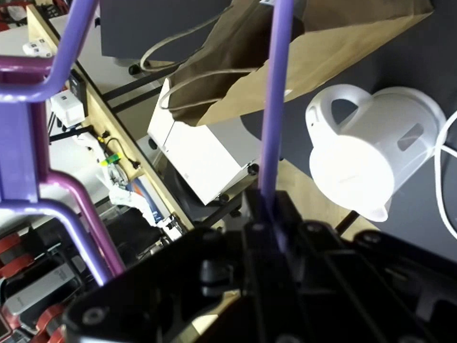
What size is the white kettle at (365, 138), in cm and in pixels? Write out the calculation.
Physical size ≈ 20.4 cm
Edges: (335, 202), (390, 87)
Apparent size = √((390 - 335)² + (202 - 87)²) = 127 px
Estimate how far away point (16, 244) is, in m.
1.932
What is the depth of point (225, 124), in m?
1.333
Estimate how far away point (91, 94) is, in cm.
163.2
